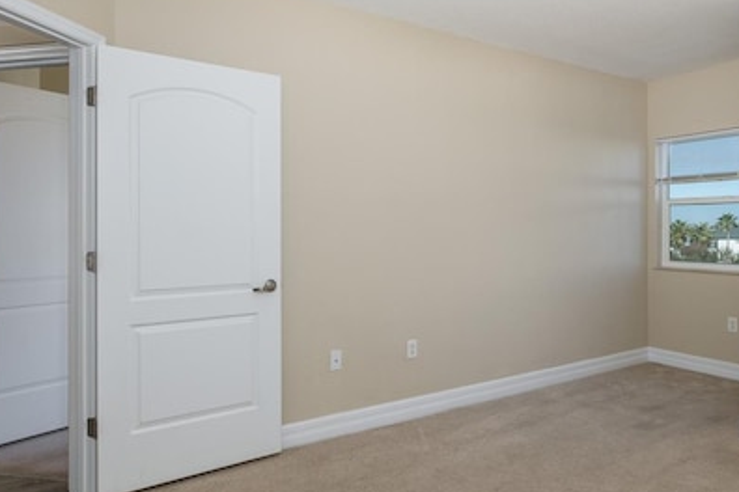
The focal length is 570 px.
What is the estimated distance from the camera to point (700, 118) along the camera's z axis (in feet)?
14.6

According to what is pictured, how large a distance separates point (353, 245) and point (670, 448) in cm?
215

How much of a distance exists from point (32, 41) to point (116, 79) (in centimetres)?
78

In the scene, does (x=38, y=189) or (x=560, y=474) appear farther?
(x=38, y=189)

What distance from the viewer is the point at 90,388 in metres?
2.70

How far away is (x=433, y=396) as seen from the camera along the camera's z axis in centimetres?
378

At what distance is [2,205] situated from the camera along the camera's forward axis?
3.51m

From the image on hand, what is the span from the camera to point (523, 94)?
417 cm

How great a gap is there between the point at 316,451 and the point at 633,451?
1.74 metres

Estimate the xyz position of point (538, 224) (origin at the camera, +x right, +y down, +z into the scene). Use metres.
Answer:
(1.31, -0.17, 4.28)

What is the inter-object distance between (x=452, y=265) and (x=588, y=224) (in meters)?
1.45

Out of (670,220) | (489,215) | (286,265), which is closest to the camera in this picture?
(286,265)

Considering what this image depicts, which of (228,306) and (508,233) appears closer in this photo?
(228,306)

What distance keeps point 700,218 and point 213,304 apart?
4031 mm

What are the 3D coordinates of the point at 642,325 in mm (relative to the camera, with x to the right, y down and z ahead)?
(2475, 715, 4934)

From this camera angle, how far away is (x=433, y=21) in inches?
142

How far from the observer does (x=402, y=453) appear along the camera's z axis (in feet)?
10.3

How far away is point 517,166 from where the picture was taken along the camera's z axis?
4.15m

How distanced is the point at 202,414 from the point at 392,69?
228 cm

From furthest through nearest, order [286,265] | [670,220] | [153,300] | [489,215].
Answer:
1. [670,220]
2. [489,215]
3. [286,265]
4. [153,300]

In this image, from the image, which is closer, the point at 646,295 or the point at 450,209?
the point at 450,209

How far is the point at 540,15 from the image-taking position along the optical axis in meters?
3.42

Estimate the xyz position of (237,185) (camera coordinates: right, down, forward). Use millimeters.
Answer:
(-656, -311, 2964)
